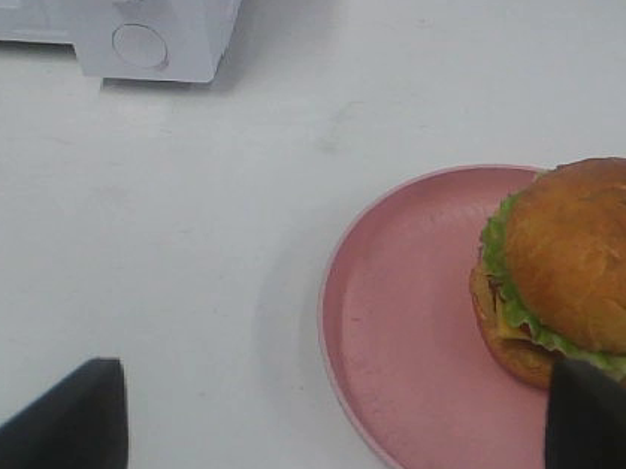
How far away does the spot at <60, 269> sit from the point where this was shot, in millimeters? 438
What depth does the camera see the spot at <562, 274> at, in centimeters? 31.9
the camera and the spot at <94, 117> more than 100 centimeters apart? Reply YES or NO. NO.
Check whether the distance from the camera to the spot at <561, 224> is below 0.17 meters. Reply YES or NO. NO.
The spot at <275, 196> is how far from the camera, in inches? 18.5
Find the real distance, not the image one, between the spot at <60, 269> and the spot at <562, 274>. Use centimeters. 27.9
